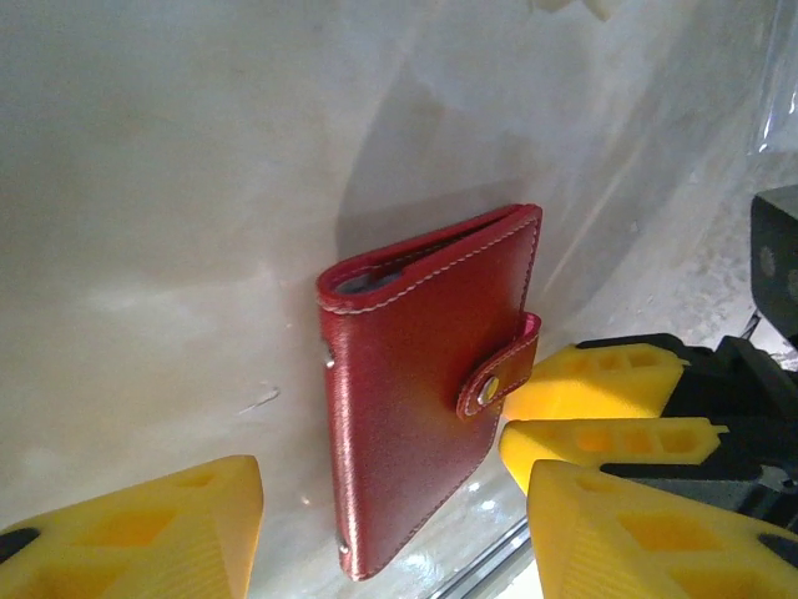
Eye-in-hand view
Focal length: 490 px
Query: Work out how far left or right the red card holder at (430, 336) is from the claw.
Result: 9 millimetres to the right
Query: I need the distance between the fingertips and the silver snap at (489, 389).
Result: around 64 millimetres
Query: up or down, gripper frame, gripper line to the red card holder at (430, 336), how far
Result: 12 millimetres up
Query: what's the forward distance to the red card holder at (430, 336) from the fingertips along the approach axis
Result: around 35 millimetres
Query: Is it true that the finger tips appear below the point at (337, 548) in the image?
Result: no
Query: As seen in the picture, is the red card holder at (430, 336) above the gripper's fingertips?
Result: yes
